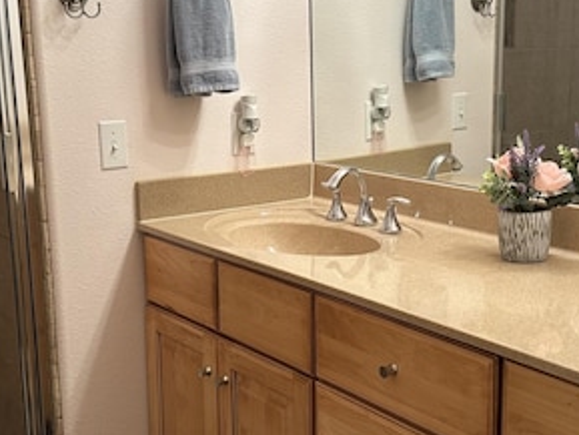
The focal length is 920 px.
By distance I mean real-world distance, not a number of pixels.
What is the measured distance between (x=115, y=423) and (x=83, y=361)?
7.6 inches

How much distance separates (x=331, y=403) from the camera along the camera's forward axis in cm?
172

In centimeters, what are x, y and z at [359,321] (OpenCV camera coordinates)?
(12, 18, 162)

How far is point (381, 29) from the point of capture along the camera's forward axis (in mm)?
2390

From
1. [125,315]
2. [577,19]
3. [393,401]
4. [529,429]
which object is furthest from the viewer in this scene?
[125,315]

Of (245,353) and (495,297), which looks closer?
(495,297)

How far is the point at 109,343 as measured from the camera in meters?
2.24

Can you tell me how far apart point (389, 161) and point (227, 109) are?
17.4 inches

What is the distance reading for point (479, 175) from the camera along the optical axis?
7.02ft

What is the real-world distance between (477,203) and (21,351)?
1139mm

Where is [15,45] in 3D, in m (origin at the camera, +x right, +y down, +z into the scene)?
(-0.60, -0.38, 2.02)

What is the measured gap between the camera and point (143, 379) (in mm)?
2313

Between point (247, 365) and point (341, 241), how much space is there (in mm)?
427

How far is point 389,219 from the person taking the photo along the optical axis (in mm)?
2152

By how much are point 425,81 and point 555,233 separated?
22.1 inches

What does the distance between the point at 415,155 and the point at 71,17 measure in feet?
2.93

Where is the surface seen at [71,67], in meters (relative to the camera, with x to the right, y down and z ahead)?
(-0.49, -0.34, 2.06)

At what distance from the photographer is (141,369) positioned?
2.31 meters

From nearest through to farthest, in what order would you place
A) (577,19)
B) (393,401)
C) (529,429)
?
(529,429)
(393,401)
(577,19)

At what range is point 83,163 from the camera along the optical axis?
2.12m

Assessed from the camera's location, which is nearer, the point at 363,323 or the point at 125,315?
the point at 363,323

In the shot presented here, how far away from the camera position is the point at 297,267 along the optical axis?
1.82 m

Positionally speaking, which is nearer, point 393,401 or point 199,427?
point 393,401
